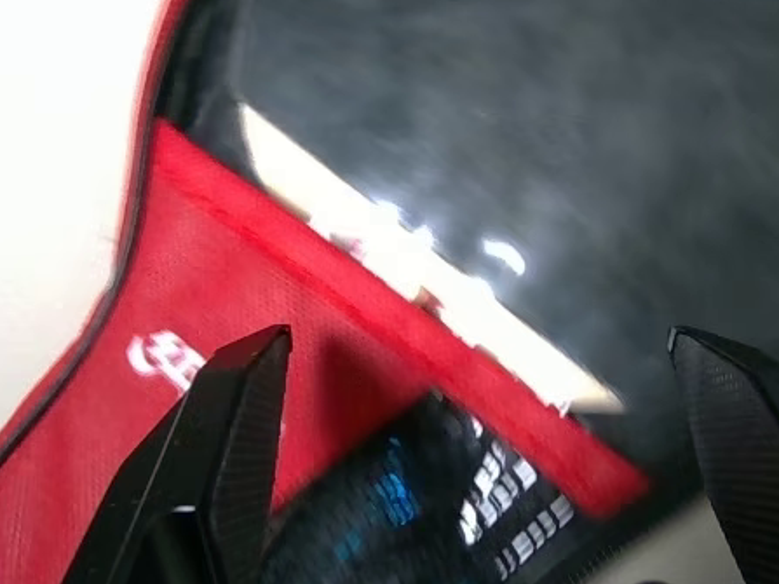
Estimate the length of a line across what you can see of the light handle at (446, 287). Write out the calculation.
Actual span: about 11.1 cm
Opposite edges: (242, 132), (608, 409)
Span in the image = sqrt((608 - 242)^2 + (409 - 132)^2) = 459 px
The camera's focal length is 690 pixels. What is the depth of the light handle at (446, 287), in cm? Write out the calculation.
Depth = focal length * actual span / span in the image = 690 * 11.1 / 459 = 16.7 cm
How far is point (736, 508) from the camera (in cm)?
10.6
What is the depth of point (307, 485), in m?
0.16
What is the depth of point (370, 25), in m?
0.16
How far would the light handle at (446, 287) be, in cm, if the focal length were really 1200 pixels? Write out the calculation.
Depth = focal length * actual span / span in the image = 1200 * 11.1 / 459 = 29.0 cm
